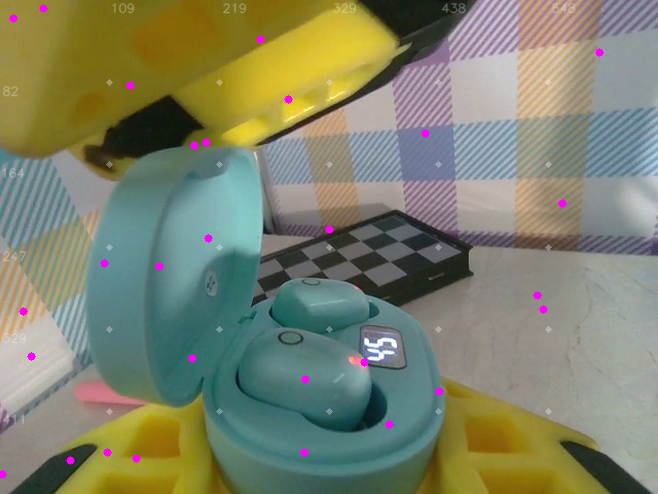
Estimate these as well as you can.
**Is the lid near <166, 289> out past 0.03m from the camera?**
Yes

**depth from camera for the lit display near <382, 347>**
0.075m, roughly.

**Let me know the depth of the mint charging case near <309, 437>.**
Close to 0.052m.

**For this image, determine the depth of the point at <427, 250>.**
Maybe 0.527m.

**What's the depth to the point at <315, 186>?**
About 0.773m from the camera.

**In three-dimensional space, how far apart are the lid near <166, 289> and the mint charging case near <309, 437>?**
Around 0.030m, point to point.

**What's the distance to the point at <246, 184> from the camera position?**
Estimated at 0.088m.

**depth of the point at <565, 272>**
Roughly 0.498m.

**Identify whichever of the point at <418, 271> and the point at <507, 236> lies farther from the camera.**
The point at <507, 236>, it's more distant.

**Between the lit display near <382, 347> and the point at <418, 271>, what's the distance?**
Around 0.426m.

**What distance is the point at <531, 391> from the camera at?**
I'd estimate 0.353m.

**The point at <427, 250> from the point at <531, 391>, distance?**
Roughly 0.219m in a straight line.

